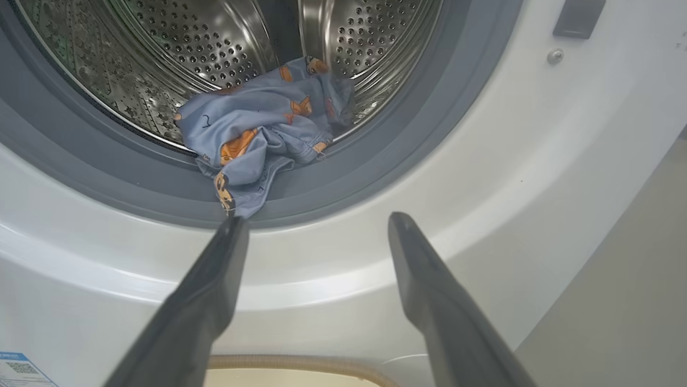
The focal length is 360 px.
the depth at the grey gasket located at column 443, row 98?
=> 0.195m
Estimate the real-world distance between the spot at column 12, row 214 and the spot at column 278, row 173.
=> 0.181m
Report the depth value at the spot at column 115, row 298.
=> 0.267m
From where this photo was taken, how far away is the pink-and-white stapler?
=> I can't spot any pink-and-white stapler.
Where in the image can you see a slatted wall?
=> I can't see the slatted wall here.
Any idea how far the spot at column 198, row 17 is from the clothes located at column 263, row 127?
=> 0.288m
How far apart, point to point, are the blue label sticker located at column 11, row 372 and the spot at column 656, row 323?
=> 0.849m
